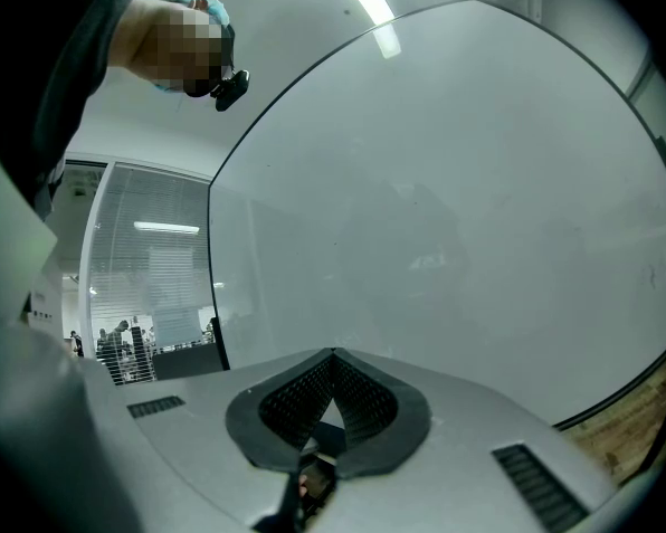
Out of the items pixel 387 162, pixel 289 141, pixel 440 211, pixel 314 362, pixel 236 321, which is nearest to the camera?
pixel 314 362

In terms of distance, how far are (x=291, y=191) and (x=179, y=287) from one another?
3.561 feet

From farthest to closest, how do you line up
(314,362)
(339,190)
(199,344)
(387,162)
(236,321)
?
1. (199,344)
2. (236,321)
3. (339,190)
4. (387,162)
5. (314,362)

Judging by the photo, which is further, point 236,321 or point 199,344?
point 199,344

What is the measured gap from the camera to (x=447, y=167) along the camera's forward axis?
161mm

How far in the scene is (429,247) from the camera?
0.575 feet

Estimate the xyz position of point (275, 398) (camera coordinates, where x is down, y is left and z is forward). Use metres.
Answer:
(0.057, 0.025, 0.060)

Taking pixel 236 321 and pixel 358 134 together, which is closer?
pixel 358 134

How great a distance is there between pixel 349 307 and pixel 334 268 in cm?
6.0

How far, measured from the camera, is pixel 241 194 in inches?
15.95

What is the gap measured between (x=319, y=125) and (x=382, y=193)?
20.3 cm

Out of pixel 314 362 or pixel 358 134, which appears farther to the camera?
pixel 358 134

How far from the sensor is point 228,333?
445mm

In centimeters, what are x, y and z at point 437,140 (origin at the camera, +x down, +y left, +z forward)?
(-16.0, -13.0, 16.4)

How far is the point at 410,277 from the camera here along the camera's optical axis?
0.612ft

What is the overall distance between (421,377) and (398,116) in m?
0.348

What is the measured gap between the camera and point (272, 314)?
1.061 ft

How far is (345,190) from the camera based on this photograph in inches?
9.24

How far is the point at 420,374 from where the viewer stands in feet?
0.550

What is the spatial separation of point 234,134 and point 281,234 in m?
1.301

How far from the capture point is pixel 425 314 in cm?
17.6

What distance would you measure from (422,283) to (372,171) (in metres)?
0.161

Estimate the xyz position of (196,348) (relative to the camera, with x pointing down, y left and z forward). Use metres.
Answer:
(0.479, 0.814, 0.785)
